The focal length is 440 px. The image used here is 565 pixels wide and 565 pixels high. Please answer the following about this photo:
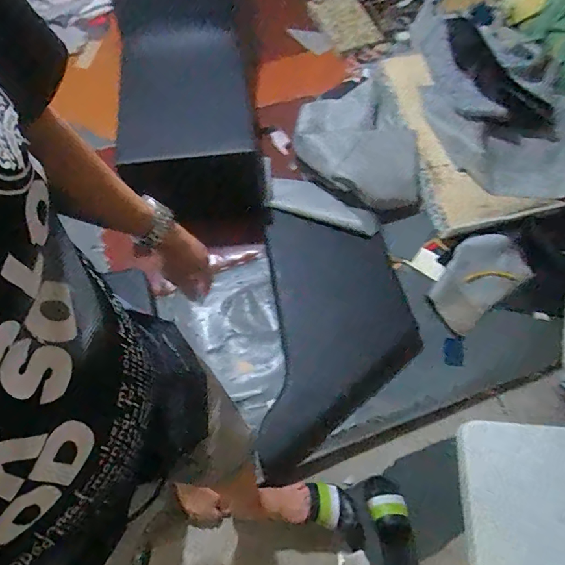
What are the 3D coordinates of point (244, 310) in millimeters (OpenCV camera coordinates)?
(-113, 84, 1306)

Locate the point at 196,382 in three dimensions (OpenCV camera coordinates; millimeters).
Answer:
(-103, 120, 528)

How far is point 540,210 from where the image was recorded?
4.473 feet

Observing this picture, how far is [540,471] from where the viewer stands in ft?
3.711

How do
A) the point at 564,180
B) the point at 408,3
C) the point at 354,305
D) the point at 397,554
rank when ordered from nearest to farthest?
the point at 397,554
the point at 354,305
the point at 564,180
the point at 408,3

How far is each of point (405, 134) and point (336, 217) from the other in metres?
0.378

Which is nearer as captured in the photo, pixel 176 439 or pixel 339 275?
pixel 176 439

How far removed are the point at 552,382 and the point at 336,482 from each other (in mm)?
695

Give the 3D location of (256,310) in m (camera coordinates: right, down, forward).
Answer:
(-0.076, 0.082, 1.313)

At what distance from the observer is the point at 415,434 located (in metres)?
1.204

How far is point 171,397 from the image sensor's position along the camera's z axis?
1.678 feet

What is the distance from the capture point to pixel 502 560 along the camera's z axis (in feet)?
3.413

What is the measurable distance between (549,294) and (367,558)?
0.906 meters

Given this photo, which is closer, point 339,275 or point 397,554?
point 397,554

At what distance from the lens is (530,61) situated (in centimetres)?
159.6

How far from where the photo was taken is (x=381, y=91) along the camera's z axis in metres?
1.535

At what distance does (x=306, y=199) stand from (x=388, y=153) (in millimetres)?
310

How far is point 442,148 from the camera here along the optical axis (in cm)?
142.2

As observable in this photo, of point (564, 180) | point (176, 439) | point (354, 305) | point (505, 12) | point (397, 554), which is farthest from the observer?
point (505, 12)

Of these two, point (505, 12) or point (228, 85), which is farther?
point (505, 12)

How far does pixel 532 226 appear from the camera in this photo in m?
1.352

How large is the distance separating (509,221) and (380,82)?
659mm

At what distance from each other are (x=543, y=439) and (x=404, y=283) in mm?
555
